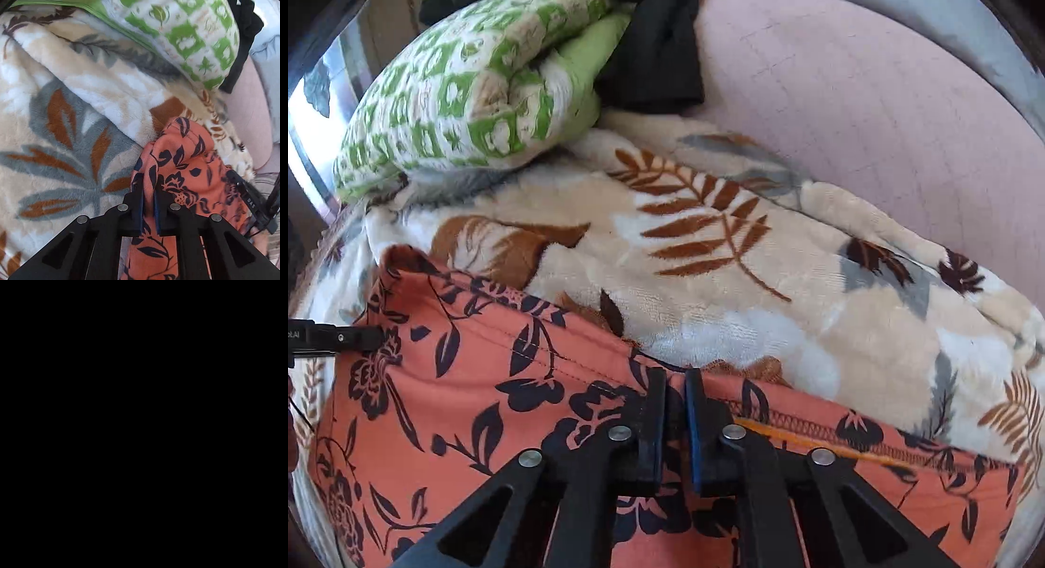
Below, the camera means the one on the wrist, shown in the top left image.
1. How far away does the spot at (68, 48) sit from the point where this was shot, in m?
Around 0.099 meters
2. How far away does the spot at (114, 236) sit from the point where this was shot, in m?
Around 0.051 meters
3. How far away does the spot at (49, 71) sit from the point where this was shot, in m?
Around 0.094 meters
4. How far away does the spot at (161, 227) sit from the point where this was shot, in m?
Around 0.060 meters
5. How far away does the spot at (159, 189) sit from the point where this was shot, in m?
Around 0.096 meters
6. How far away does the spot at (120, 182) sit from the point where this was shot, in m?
Around 0.132 meters
